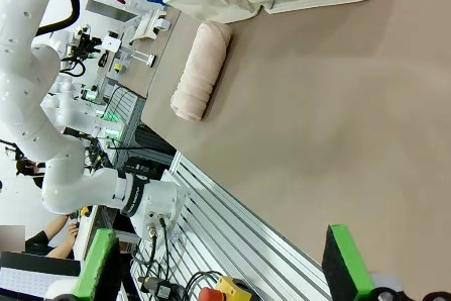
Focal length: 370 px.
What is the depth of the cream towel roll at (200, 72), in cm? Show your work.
Actual size: about 21.2 cm
Opposite edges: (183, 119), (219, 24)
Size in the image = sqrt((219 - 183)^2 + (119 - 24)^2) = 102 px
Distance from the camera = focal length * actual size / size in the image = 370 * 21.2 / 102 = 76.9 cm
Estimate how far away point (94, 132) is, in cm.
207.9
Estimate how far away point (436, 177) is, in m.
0.302
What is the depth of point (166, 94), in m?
1.049
